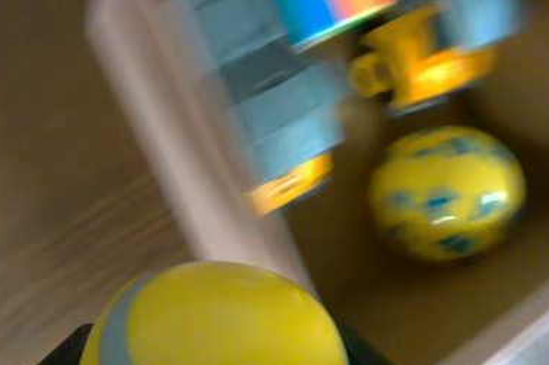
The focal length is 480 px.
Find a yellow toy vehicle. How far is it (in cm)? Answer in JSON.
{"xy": [413, 67], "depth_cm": 23.1}
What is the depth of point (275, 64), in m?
0.176
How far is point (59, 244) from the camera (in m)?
0.220
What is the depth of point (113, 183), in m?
0.228
